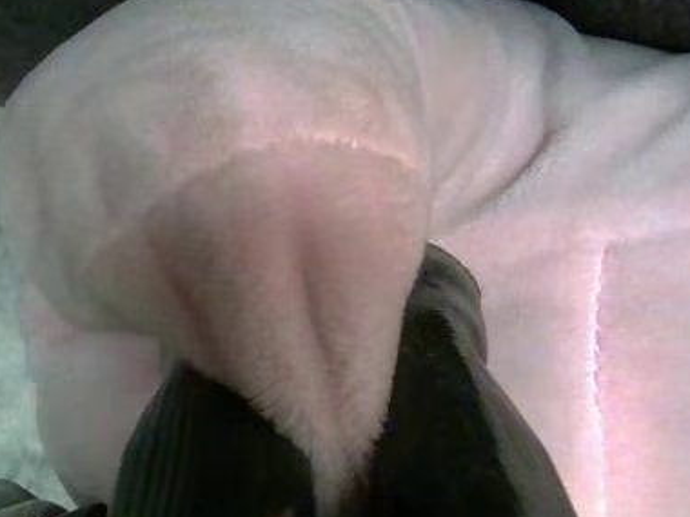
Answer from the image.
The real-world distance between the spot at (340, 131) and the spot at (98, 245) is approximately 0.9 inches.
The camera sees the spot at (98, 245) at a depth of 2.4 inches.
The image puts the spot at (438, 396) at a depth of 2.4 inches.
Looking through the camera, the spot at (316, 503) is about 2.3 inches away.
